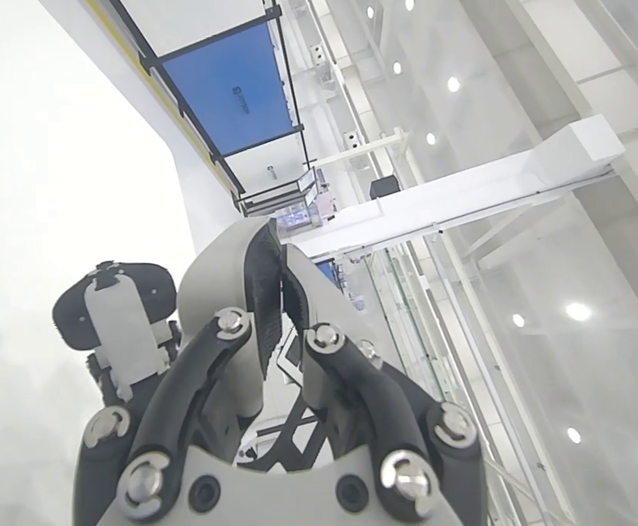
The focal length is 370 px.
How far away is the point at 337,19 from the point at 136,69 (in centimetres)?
389.1

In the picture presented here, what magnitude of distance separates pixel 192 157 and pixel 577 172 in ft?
10.124

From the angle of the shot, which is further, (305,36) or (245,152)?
(305,36)

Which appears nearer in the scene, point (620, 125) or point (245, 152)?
point (620, 125)

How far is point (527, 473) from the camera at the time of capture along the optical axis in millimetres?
4374

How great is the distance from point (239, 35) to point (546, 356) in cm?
426.8

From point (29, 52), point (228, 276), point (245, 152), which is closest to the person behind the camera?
point (228, 276)

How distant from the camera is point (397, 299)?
5.333 m

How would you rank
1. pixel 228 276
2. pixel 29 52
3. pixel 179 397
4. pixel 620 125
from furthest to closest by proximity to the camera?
pixel 620 125 → pixel 29 52 → pixel 228 276 → pixel 179 397

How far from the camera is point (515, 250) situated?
4094 millimetres

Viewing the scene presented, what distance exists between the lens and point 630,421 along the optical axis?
3309 mm

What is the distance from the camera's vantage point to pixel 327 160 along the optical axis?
469.8 cm

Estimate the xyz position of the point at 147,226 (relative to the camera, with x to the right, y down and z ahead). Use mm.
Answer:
(-263, -55, 505)

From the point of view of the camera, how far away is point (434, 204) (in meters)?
3.440

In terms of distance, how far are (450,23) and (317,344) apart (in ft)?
15.134

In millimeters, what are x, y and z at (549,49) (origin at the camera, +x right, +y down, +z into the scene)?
(1773, -1667, 2825)

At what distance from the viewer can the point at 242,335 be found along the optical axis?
89 millimetres

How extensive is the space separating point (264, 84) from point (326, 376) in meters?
3.214

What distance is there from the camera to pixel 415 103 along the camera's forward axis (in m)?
4.650

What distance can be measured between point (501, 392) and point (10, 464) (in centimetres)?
518.6

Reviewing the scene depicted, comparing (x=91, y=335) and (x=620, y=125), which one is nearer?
(x=91, y=335)

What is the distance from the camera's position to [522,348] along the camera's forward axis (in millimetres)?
4358

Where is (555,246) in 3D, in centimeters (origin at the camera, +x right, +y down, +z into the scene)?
(222.6, -17.6, 361.3)
